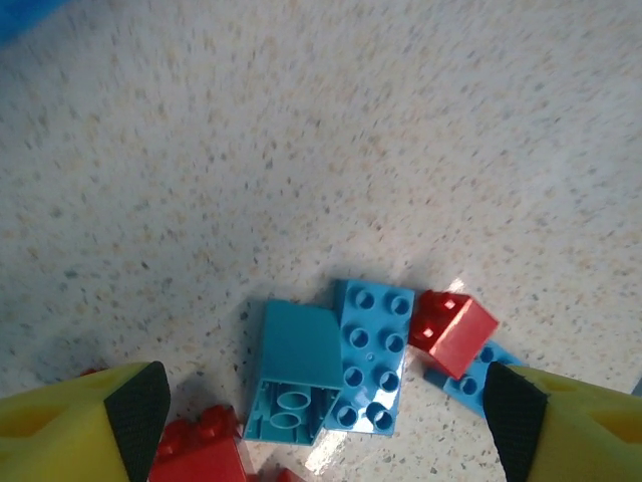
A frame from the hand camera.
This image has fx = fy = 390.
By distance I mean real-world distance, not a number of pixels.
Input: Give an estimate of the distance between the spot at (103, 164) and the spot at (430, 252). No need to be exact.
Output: 16 cm
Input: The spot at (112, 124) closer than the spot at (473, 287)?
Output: yes
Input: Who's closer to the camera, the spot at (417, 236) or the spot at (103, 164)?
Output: the spot at (103, 164)
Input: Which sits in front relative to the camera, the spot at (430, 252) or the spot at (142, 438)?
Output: the spot at (142, 438)
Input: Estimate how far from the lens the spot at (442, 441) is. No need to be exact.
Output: 19 cm
